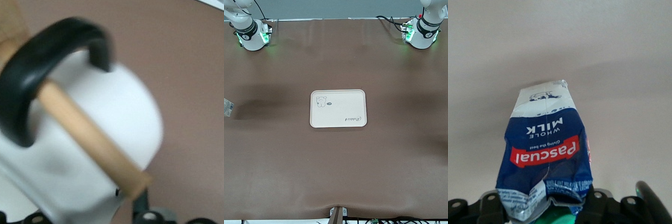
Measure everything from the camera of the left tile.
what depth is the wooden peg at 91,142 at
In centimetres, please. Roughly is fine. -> 10
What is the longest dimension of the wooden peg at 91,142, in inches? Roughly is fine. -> 2
